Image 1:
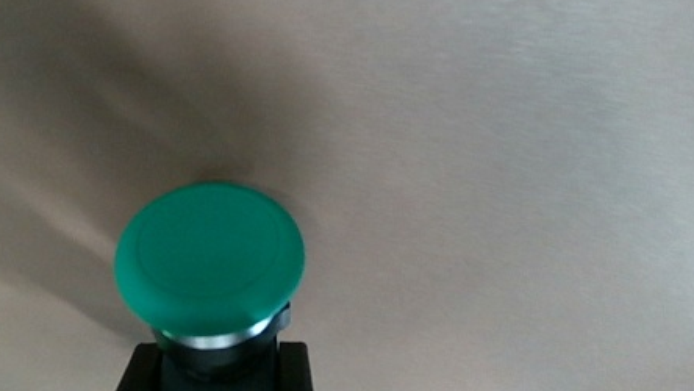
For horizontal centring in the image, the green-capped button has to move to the right.
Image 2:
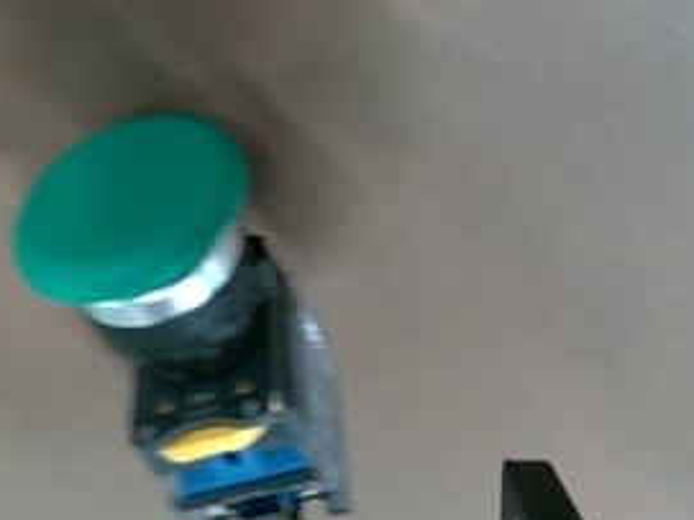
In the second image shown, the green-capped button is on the left.
